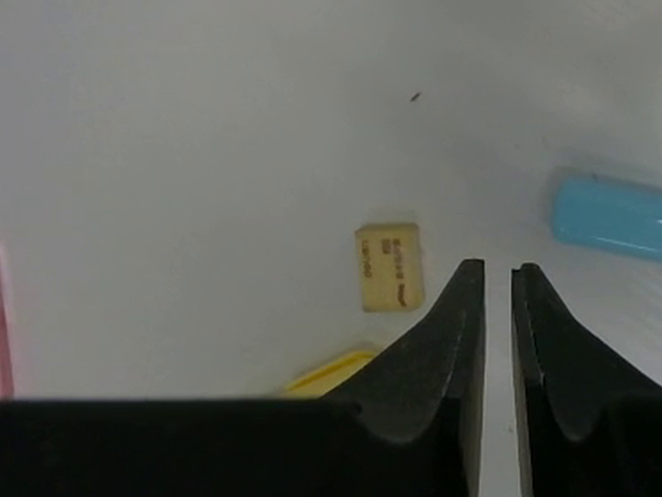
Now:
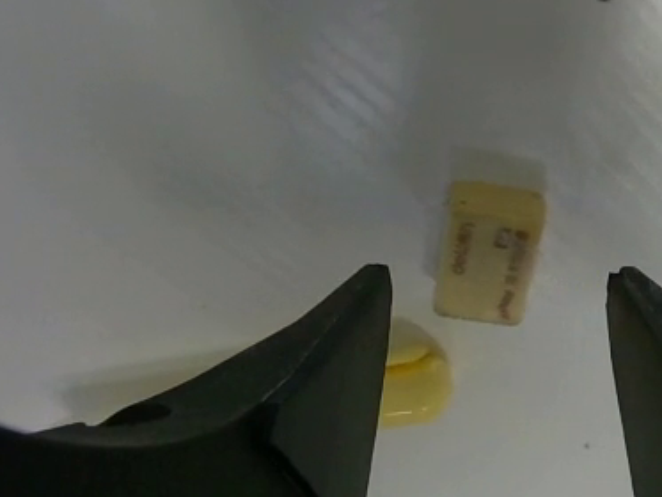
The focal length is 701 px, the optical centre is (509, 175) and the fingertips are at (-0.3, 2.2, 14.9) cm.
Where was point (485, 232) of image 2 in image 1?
[375, 244]
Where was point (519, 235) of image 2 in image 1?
[395, 242]
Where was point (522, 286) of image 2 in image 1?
[409, 280]
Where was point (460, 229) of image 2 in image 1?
[362, 246]
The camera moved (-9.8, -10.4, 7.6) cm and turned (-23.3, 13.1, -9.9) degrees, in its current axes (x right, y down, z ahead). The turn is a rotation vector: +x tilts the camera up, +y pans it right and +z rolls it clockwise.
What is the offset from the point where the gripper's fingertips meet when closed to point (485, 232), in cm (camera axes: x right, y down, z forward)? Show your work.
Same point in image 1: (375, 244)
Lens distortion: small
Corrected for the turn = (375, 244) rotated by (23.3, -13.1, 9.9) degrees = (199, -98)
Disparity in y = -98 - 232 = -330 px
Pixels from centre = -98 - 175 = -273 px
Depth = (focal length · move down - pixels from centre · move ahead) / disparity = (701 · (-10.4) - (-273) · 7.6) / (-330) = (-7290.4 - (-2074.8)) / (-330) = -5215.6 / (-330) = 15.8 cm
Right of the camera = (x - centre x) · depth / focal length = (485 - 509) · 15.8 / 701 = -0.5 cm
Down from the camera = (y - centre y) · depth / focal length = (232 - 175) · 15.8 / 701 = 1.3 cm
Offset = (right, down, depth) - fingertips = (-0.5, 1.3, 15.8) - (-0.3, 2.2, 14.9) = (-0.2, -0.9, 0.9) cm
Between the fingers? maybe
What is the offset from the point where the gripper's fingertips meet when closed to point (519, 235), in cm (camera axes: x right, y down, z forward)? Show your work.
Same point in image 1: (395, 242)
Lens distortion: small
Corrected for the turn = (395, 242) rotated by (23.3, -13.1, 9.9) degrees = (224, -96)
Disparity in y = -96 - 235 = -331 px
Pixels from centre = -96 - 175 = -271 px
Depth = (focal length · move down - pixels from centre · move ahead) / disparity = (701 · (-10.4) - (-271) · 7.6) / (-331) = (-7290.4 - (-2059.6)) / (-331) = -5230.8 / (-331) = 15.8 cm
Right of the camera = (x - centre x) · depth / focal length = (519 - 509) · 15.8 / 701 = 0.2 cm
Down from the camera = (y - centre y) · depth / focal length = (235 - 175) · 15.8 / 701 = 1.4 cm
Offset = (right, down, depth) - fingertips = (0.2, 1.4, 15.8) - (-0.3, 2.2, 14.9) = (0.5, -0.8, 0.9) cm
Between the fingers? maybe
